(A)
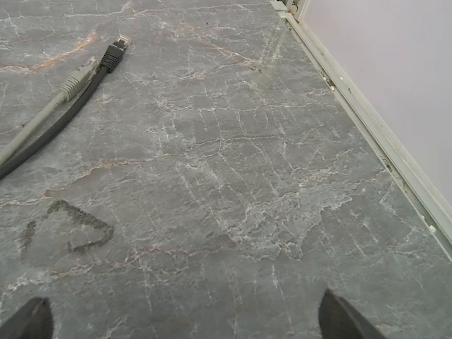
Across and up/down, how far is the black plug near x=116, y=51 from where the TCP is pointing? 5.8 cm to the left, then 2.3 cm up
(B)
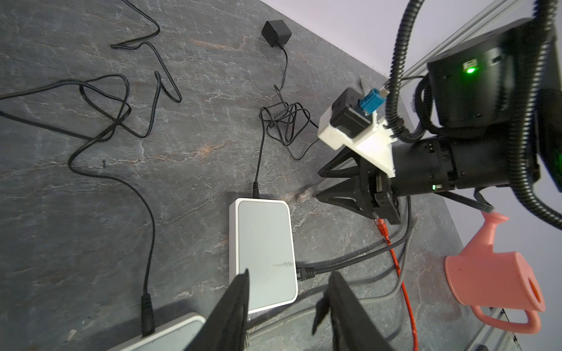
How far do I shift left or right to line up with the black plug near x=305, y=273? 2.7 cm to the right
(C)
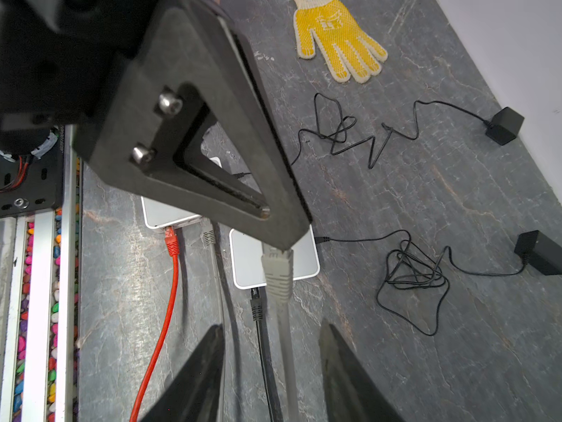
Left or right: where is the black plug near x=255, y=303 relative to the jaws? left
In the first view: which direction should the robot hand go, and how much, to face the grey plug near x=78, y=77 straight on 8.5 cm to the left, then 0.9 cm up
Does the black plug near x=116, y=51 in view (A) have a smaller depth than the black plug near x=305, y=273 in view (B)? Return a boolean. false
